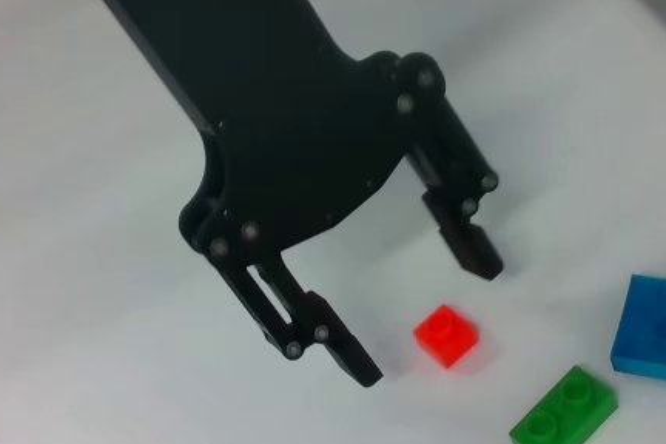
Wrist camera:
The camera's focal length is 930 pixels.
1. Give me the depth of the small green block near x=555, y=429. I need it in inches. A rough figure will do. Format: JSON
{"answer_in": 11}
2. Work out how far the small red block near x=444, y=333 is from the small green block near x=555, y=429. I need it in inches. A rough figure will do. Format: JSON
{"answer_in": 2}
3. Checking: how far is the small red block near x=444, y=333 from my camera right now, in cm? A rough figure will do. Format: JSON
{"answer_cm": 32}
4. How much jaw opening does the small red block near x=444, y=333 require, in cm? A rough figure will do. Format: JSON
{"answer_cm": 2}
